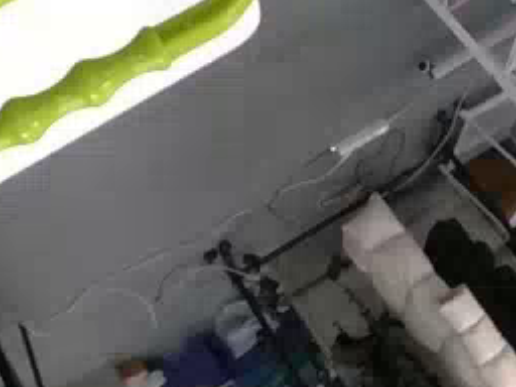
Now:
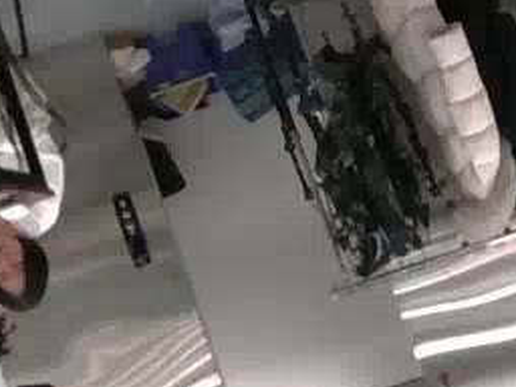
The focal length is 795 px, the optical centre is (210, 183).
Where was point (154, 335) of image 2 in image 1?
out of view
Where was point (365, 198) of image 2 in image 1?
out of view
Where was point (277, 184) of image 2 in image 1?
out of view
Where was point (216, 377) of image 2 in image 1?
out of view
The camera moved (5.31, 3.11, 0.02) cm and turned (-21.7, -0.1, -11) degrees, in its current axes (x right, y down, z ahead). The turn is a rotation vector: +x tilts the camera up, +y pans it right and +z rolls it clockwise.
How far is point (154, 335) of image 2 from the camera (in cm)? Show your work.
Match in image 1: out of view, so can't triangulate
Estimated depth ~ 385.5 cm
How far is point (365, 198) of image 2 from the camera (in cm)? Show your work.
Match in image 1: out of view, so can't triangulate
Estimated depth ~ 315.1 cm
